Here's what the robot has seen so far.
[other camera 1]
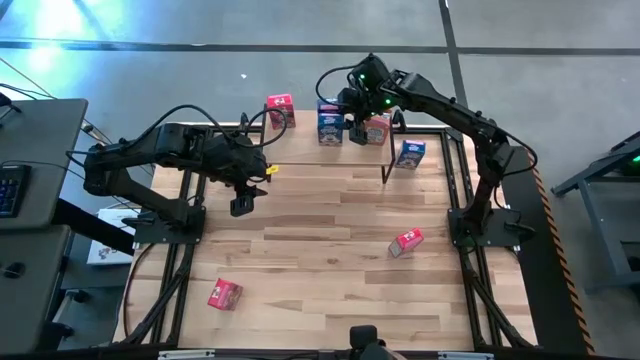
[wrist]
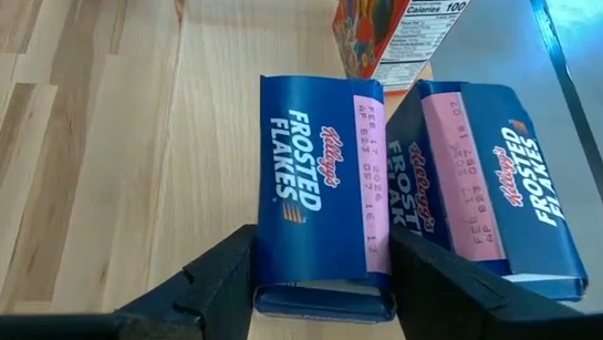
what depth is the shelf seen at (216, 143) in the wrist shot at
approx. 23.7 cm
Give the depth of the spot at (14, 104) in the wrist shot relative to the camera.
approx. 37.9 cm
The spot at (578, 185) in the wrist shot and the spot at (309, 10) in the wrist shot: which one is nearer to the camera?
the spot at (309, 10) in the wrist shot
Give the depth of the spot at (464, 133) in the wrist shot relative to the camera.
approx. 11.5 cm
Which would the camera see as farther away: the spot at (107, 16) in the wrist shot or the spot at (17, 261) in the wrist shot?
the spot at (107, 16) in the wrist shot
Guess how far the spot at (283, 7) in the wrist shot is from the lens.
approx. 29.3 cm
